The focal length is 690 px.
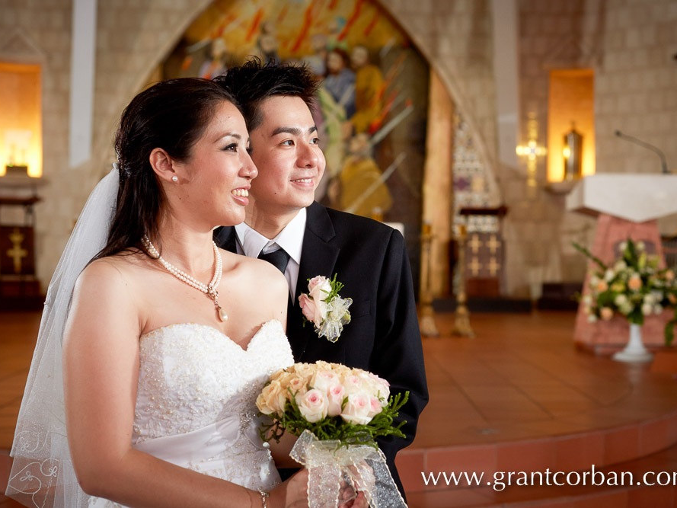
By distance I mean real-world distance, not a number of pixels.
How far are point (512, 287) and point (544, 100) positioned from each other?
333 centimetres

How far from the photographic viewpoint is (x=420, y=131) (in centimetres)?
1215

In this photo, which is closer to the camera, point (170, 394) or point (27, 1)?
point (170, 394)

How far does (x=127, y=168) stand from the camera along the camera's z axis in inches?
70.6

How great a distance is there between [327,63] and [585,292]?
23.1 feet

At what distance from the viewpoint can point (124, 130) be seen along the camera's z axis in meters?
1.78

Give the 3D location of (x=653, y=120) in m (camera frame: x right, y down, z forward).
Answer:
(5.24, -2.22, 11.44)

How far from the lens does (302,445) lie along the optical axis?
1.56 meters

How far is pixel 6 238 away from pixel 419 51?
7579mm

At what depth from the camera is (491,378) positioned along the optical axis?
527cm

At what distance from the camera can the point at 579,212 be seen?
23.6ft

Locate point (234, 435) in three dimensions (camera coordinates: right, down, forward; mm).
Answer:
(-273, 479, 1824)

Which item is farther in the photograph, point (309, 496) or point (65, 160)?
point (65, 160)

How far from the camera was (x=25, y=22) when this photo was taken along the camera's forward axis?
460 inches

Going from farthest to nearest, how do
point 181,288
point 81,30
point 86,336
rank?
point 81,30, point 181,288, point 86,336

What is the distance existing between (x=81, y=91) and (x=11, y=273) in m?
3.23

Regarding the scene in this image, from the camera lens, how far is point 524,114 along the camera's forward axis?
12.0m

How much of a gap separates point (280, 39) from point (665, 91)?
6.54m

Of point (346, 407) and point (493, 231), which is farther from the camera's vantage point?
point (493, 231)

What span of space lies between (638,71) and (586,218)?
261 cm

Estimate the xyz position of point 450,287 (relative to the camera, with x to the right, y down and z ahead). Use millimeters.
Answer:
(1929, 577, 11865)

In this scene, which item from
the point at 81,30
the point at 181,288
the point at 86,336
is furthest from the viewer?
the point at 81,30

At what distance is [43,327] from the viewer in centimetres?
199
